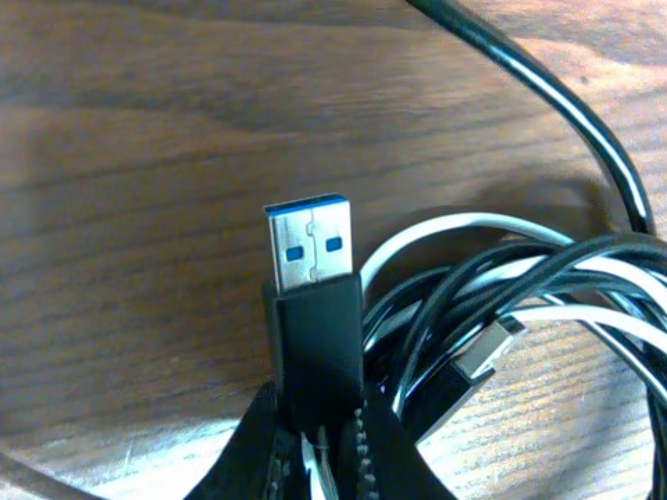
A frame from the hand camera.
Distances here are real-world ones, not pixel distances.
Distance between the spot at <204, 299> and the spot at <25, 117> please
~2 inches

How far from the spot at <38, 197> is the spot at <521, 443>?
~5 inches

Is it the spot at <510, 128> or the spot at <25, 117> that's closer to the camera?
the spot at <25, 117>

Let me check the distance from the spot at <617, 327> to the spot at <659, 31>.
~3 inches

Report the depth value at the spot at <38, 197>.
~3 inches

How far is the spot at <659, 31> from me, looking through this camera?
~4 inches

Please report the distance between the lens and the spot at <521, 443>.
~5 inches

